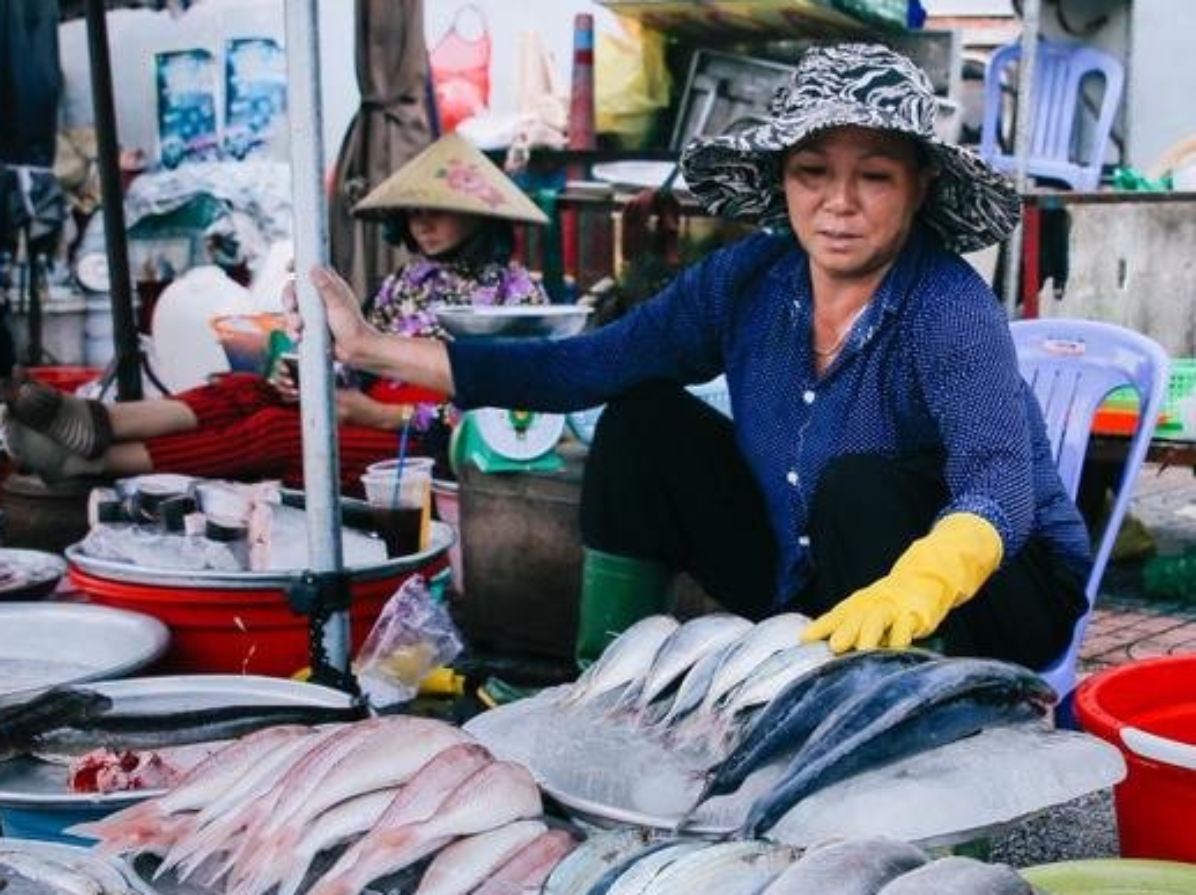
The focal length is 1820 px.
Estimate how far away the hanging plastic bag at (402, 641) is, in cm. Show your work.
Endpoints: (444, 573), (370, 706)
Physical span ≈ 39.7 cm
Span in pixels = sqrt((444 - 370)^2 + (706 - 573)^2) = 152 px
Distance = focal length * physical span / span in pixels = 1820 * 39.7 / 152 = 475.4 cm
